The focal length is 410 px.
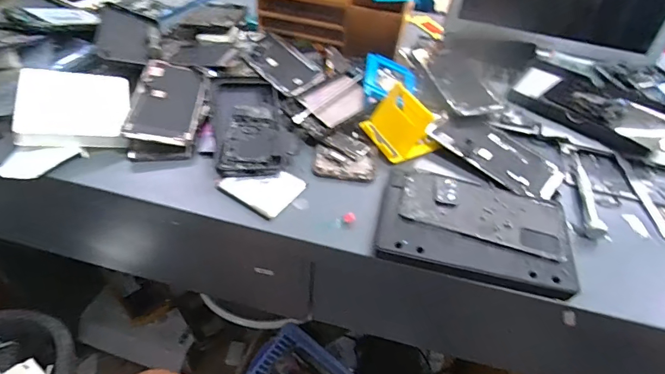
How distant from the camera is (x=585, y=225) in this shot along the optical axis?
0.417m

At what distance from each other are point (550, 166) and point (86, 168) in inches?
20.16

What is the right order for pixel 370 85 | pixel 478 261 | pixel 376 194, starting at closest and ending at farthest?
1. pixel 478 261
2. pixel 376 194
3. pixel 370 85

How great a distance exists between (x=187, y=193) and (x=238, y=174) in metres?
0.055

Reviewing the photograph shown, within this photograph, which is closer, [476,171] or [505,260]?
[505,260]

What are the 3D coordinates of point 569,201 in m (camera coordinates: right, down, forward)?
(0.252, 0.015, 0.442)

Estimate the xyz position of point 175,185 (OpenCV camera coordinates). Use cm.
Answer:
(-16.4, -0.1, 43.5)

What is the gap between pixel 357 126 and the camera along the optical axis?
1.625 ft

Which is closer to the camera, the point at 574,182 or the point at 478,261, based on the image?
the point at 478,261

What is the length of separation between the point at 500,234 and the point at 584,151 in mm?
204

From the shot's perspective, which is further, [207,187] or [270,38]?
[270,38]

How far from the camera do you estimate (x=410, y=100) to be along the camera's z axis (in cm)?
47.4

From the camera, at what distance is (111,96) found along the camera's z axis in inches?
18.60

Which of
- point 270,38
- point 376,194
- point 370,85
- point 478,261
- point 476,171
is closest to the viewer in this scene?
point 478,261

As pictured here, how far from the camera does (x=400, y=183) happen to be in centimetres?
42.9

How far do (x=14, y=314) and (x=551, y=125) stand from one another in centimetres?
88.4

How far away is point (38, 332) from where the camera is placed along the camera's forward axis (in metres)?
0.707

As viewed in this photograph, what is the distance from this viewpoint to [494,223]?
39.9 cm

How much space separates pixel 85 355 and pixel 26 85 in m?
0.789

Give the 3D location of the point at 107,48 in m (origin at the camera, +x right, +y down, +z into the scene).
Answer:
(-0.290, -0.178, 0.533)

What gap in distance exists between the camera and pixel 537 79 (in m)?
0.587

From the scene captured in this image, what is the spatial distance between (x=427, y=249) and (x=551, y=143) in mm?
249

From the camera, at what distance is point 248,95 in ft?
1.695
